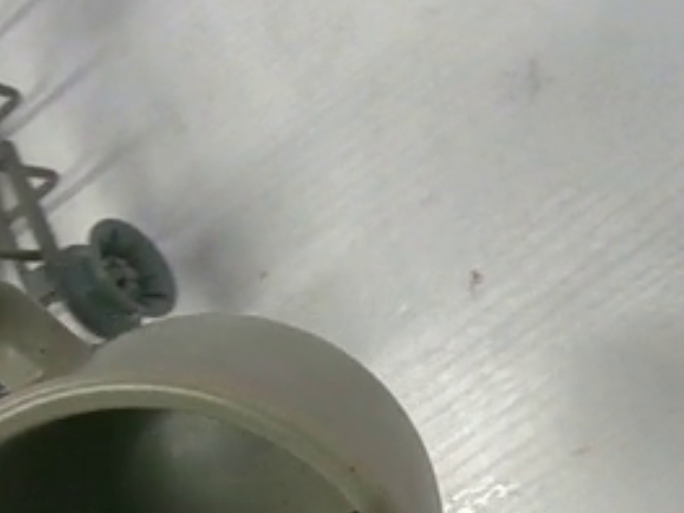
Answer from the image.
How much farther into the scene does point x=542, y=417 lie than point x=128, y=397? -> It's 16.5 cm farther away.
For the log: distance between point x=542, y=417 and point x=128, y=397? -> They're about 18.3 cm apart.
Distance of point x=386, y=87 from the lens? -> I'd say 31.3 cm.
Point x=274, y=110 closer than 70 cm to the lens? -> Yes
